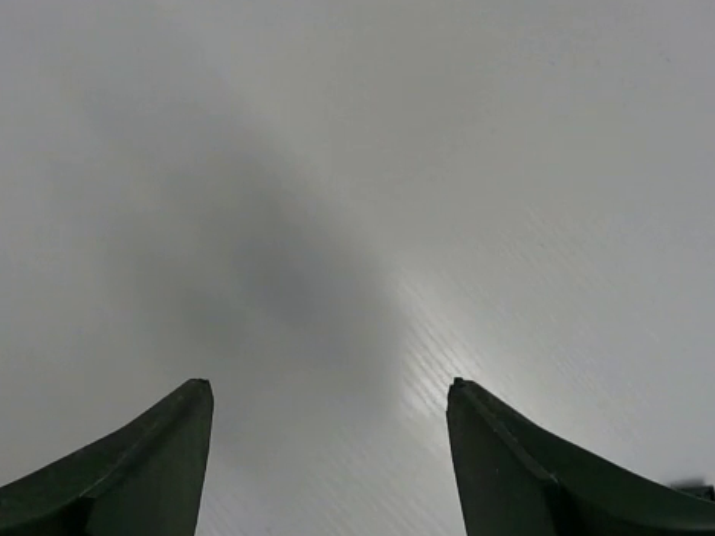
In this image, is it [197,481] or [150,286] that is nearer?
[197,481]

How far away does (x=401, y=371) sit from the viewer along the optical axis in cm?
32.2

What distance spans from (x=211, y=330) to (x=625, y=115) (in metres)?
0.252

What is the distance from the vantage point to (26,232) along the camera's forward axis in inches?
12.80

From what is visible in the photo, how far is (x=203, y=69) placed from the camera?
1.087ft

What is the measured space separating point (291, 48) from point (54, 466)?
0.287 meters

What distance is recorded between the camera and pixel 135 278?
0.324 m

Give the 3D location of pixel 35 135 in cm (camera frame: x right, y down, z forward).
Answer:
(-17.7, -7.3, 32.8)

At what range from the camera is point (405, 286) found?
32.5cm

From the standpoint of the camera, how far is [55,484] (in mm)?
80

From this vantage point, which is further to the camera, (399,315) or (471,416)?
(399,315)

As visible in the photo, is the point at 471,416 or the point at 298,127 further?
the point at 298,127

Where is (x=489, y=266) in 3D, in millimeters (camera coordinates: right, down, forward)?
(71, 0, 326)

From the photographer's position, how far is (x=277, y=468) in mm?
318

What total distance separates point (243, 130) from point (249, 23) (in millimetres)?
59

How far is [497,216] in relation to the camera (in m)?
0.327

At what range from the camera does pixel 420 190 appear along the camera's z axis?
0.328 meters

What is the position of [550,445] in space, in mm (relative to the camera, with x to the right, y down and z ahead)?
(32, 30, 99)

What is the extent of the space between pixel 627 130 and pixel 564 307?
0.101m

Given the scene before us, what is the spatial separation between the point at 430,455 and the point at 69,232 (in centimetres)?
23.1

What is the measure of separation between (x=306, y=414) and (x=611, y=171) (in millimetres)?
210
